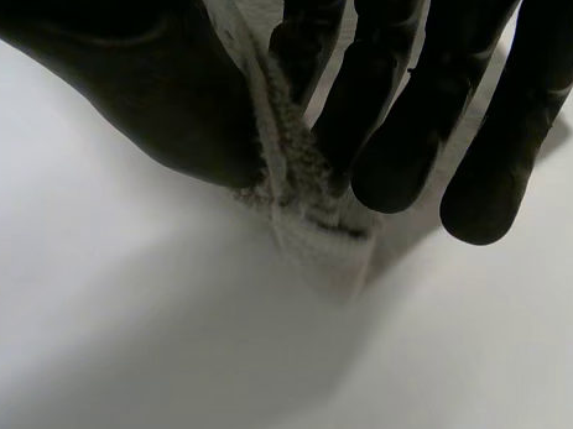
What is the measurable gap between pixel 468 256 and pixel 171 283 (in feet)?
0.52

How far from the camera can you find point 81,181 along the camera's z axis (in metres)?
0.21

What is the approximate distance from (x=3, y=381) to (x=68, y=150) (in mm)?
96

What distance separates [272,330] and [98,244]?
8.1 centimetres

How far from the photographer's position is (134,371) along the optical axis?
19.2 centimetres

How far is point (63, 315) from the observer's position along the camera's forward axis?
7.60 inches

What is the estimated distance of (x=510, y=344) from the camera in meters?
0.25

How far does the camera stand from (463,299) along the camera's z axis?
9.83 inches

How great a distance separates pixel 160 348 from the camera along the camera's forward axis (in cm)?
19.8

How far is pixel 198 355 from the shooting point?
7.89 inches

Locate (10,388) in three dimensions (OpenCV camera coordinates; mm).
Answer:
(-100, 63, 180)

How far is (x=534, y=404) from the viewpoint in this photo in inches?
9.39

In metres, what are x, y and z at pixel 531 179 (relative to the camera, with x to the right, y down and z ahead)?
(0.168, -0.024, 0.324)

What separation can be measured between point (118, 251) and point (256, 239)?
0.06 m

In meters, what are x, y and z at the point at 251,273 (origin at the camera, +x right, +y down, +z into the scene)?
(-0.015, 0.027, 0.219)

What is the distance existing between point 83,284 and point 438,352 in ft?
0.54

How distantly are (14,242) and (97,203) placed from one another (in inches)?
1.35

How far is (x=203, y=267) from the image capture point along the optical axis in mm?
213
